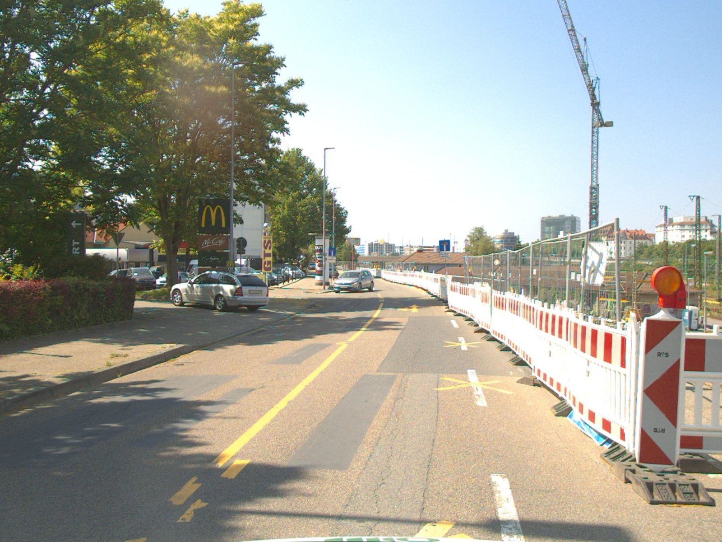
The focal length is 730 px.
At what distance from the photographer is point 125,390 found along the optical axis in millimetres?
9756

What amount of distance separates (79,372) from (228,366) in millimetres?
2491

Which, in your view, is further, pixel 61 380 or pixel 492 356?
pixel 492 356

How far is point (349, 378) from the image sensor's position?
34.6 ft

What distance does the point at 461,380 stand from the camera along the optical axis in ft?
33.7

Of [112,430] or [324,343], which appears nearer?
[112,430]

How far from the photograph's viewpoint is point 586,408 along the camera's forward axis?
288 inches

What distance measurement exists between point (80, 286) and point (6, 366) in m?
6.02

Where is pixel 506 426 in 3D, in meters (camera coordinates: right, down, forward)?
(1.44, 1.47, 7.27)

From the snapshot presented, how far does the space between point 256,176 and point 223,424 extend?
1114 inches

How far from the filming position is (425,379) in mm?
10358

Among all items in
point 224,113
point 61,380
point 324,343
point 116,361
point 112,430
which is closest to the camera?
point 112,430

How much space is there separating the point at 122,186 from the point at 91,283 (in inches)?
220

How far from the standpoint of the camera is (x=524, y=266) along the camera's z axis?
15257 millimetres

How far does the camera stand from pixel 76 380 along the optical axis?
9.86 meters

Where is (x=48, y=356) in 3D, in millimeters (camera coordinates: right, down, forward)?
(-5424, 1415, 12536)

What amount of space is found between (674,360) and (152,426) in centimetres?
495

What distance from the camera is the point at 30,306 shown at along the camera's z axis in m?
14.5

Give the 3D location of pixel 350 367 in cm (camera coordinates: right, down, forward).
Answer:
(-17, 146, 1154)

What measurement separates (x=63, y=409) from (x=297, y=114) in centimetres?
3174

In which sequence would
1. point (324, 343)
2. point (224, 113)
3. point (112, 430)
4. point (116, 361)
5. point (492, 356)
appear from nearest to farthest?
point (112, 430)
point (116, 361)
point (492, 356)
point (324, 343)
point (224, 113)

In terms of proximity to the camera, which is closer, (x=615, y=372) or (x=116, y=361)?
(x=615, y=372)

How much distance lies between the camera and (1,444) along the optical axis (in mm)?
6726
